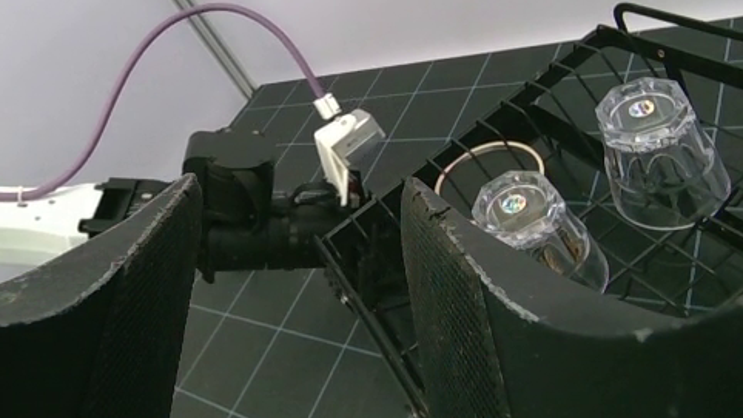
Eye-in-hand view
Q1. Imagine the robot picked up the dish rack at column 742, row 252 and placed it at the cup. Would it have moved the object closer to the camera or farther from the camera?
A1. Closer

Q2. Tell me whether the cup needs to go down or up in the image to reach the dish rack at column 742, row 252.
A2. Down

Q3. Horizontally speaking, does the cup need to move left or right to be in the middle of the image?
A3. Left

